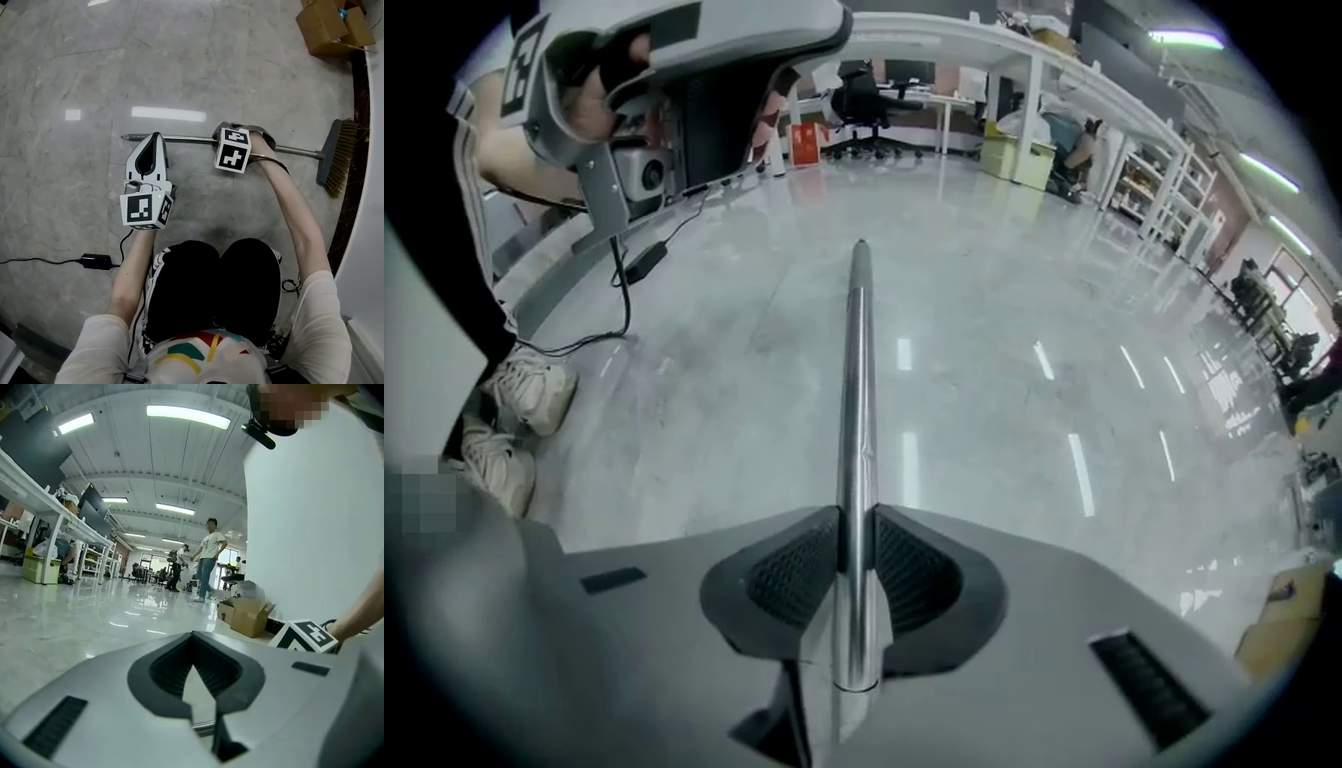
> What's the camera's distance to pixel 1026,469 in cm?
14.1 cm
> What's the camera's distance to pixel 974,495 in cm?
13.6 cm
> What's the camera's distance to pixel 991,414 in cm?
16.5 cm
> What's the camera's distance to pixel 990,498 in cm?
13.4 cm
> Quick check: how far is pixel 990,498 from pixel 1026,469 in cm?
3.8 cm
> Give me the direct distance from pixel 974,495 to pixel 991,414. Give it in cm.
6.6 cm
